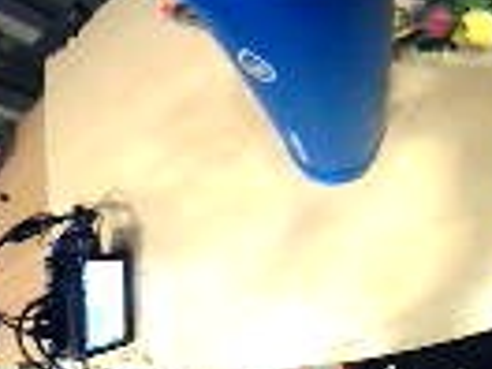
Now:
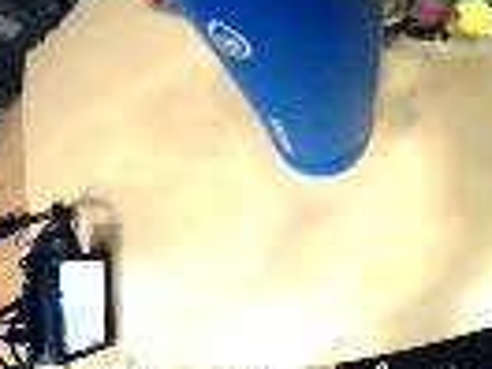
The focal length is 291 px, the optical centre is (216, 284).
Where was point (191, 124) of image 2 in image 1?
[211, 132]
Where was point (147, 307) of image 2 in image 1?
[166, 305]
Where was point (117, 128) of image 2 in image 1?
[139, 134]
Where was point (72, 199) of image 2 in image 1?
[94, 201]
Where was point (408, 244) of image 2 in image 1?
[415, 248]
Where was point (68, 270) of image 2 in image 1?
[91, 269]
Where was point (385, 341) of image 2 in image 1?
[389, 341]
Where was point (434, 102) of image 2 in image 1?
[441, 110]
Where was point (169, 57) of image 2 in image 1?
[191, 67]
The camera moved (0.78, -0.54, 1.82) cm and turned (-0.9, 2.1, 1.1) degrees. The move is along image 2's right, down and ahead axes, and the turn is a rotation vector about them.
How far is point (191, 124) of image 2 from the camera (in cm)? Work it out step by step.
Match in image 1: (211, 132)
Lens distortion: too large to triangulate
Depth by eye ≈ 33.3 cm
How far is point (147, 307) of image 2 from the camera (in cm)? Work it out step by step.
Match in image 1: (166, 305)
Lens distortion: small
Corrected for the turn = (166, 305) rotated by (0.9, -2.1, -1.1) degrees = (155, 302)
Disparity in x = 155 − 147 = 8 px, too small to triangulate
Depth by eye ≈ 38.0 cm
